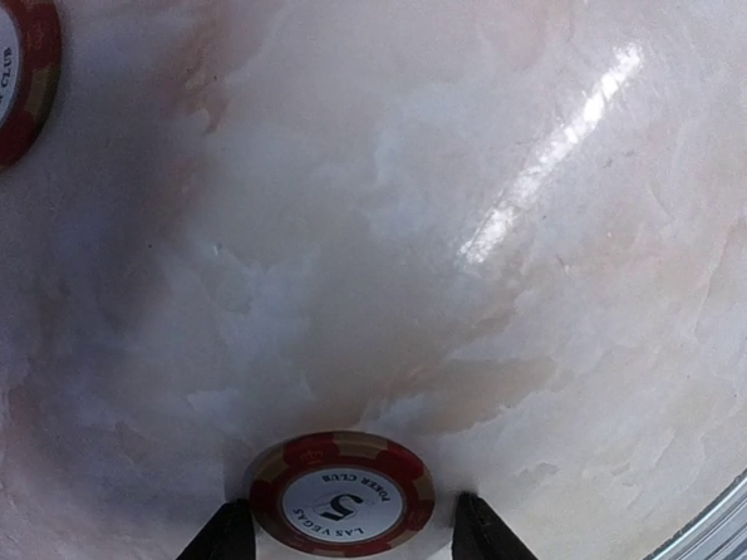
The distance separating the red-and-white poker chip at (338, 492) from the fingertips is 0.012 meters.
